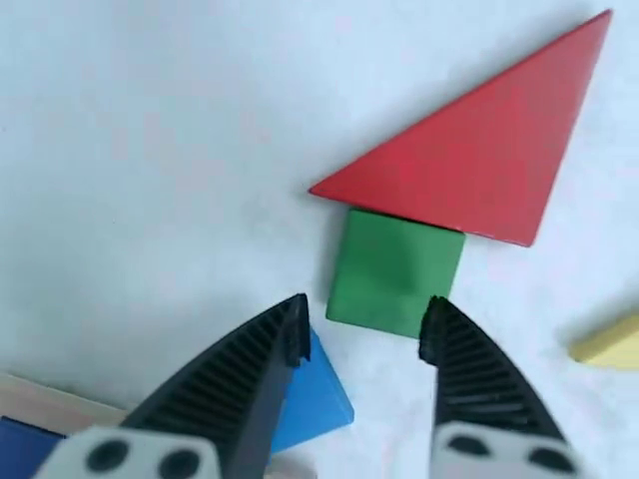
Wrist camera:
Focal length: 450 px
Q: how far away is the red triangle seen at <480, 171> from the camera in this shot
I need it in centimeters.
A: 14.2
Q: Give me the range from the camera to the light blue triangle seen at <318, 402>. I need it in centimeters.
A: 15.6
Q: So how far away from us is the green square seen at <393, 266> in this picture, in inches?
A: 5.9
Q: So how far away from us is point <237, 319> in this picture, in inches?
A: 6.4
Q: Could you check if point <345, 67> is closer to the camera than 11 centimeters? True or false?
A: False
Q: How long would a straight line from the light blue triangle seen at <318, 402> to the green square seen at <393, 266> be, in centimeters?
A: 5.4
